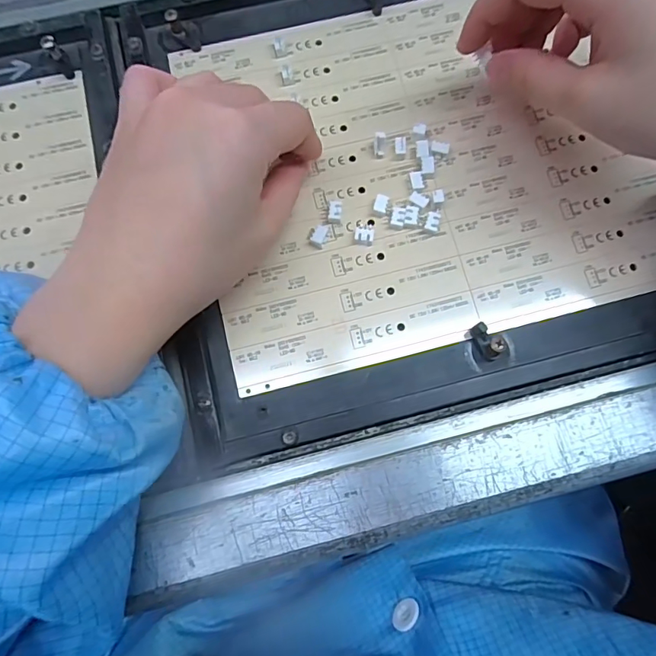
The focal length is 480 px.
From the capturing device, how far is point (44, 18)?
0.936 feet

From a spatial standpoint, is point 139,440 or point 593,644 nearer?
point 139,440

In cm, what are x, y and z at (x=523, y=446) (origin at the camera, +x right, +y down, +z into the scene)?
(9.4, 5.7, 22.3)

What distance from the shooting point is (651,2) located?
0.170 metres

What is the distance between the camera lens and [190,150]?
18.0 cm

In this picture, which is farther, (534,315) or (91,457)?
(534,315)

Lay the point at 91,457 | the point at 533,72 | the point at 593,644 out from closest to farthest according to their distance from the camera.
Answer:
the point at 91,457 < the point at 533,72 < the point at 593,644

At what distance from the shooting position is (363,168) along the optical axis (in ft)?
0.881

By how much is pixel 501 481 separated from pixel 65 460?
18.0 cm

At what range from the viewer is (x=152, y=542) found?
0.222 meters

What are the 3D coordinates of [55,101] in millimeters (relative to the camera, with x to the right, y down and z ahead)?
(-157, -131, 285)

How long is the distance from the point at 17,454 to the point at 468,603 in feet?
0.864

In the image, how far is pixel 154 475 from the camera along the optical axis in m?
0.191

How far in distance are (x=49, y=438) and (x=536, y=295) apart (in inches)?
8.91

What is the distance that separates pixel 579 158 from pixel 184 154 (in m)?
0.214

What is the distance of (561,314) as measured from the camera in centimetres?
24.8

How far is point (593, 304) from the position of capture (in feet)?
0.812

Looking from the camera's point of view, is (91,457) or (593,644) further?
(593,644)

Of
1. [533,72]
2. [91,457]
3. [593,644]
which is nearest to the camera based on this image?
[91,457]

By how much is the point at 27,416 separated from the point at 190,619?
34.0cm

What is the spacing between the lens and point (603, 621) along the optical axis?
24.4cm

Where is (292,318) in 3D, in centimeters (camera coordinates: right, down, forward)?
(-1.8, -0.5, 25.1)

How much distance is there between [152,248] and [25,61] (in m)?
0.198
